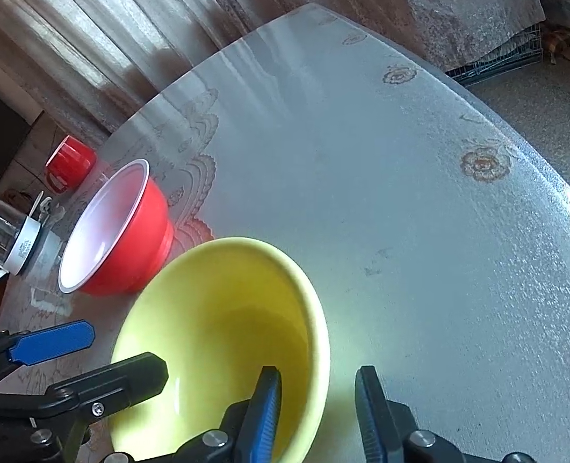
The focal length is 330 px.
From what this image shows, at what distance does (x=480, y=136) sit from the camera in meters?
0.159

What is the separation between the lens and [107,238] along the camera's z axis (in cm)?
26.6

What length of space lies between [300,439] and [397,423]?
2.8 cm

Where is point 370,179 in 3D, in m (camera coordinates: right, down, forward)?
(0.047, -0.030, 0.179)

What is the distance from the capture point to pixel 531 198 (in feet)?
0.406

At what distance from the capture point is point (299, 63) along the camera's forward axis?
33.1cm

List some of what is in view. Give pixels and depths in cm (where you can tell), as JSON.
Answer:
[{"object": "yellow bowl", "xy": [228, 337], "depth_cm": 15.8}, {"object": "glass teapot", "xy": [4, 234]}, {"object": "table", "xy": [432, 213], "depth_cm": 14.8}, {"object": "red mug", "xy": [70, 162], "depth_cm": 53.8}]

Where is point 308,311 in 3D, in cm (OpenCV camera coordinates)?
(0.7, 2.5, 10.0)

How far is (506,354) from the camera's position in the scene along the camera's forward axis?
0.096 metres

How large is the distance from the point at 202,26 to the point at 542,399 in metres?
1.776

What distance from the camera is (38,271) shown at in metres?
0.472

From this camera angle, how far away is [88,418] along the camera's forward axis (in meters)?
0.086

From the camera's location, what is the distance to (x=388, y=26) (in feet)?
4.004

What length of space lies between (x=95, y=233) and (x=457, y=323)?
0.282 m

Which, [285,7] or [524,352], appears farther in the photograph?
[285,7]

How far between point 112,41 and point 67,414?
180.6cm

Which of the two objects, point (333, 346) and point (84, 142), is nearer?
point (333, 346)

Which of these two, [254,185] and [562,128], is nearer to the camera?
[254,185]
